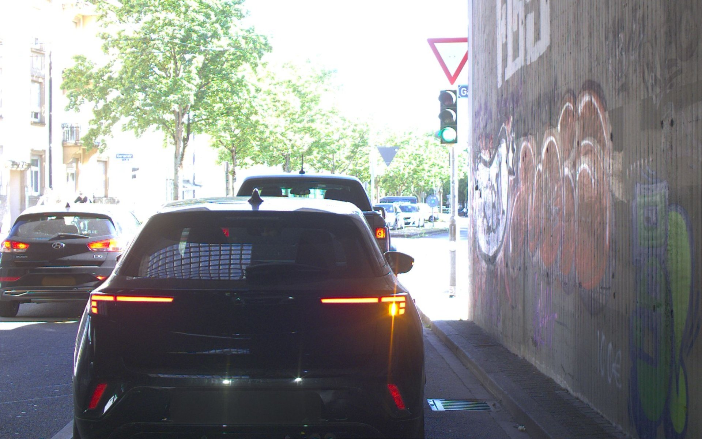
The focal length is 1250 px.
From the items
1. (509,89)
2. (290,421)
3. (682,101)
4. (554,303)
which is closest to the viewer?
(290,421)

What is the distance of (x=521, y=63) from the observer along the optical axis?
39.4 ft

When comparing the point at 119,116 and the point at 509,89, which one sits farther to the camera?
the point at 119,116

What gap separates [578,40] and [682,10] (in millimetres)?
2725

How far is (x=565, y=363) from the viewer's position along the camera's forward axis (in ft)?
32.1

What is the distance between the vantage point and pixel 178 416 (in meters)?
5.77

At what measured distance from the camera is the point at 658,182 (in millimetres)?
7002

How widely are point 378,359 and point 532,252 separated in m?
5.66

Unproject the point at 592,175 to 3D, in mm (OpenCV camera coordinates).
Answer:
(1716, -276, 8803)

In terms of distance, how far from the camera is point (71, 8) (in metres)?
60.9

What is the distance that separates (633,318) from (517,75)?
4988 mm

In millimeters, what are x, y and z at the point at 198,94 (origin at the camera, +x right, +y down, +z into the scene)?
(-6317, -5035, 52620)

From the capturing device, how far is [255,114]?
6195cm

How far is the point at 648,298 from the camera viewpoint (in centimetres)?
723

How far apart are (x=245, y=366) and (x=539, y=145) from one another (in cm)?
570

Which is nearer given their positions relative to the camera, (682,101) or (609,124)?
(682,101)

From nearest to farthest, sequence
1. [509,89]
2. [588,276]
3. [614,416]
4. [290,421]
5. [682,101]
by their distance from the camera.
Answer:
[290,421]
[682,101]
[614,416]
[588,276]
[509,89]

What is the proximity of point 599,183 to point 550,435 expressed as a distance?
5.80 feet

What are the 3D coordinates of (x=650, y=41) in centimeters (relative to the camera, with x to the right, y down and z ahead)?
(173, -99, 718)

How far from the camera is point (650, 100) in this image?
7.12m

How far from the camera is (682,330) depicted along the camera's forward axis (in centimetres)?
652

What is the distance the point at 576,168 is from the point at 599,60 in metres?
1.11
